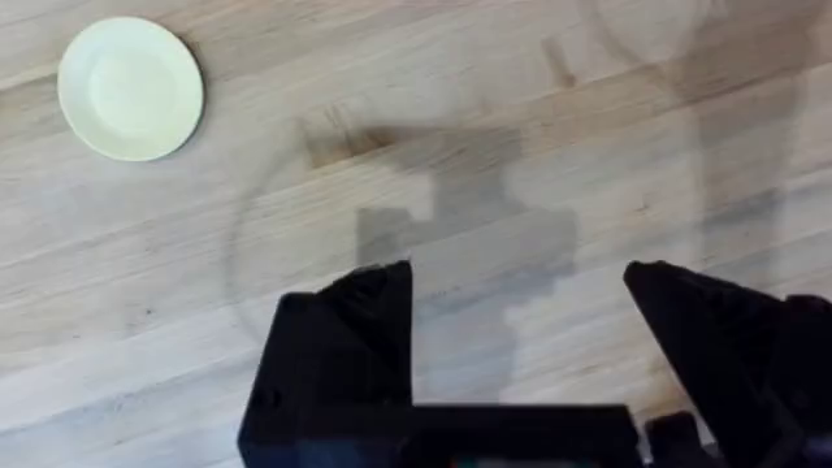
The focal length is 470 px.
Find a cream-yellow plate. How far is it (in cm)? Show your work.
Position in the image: (131, 89)
Endpoints: (57, 89), (204, 89)
Span in the image = 204 - 57 = 147 px
Actual span ≈ 12.0 cm
Distance from the camera = focal length * actual span / span in the image = 470 * 12.0 / 147 = 38.4 cm
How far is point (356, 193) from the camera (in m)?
0.41
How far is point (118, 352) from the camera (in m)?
0.42
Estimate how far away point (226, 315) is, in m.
0.42
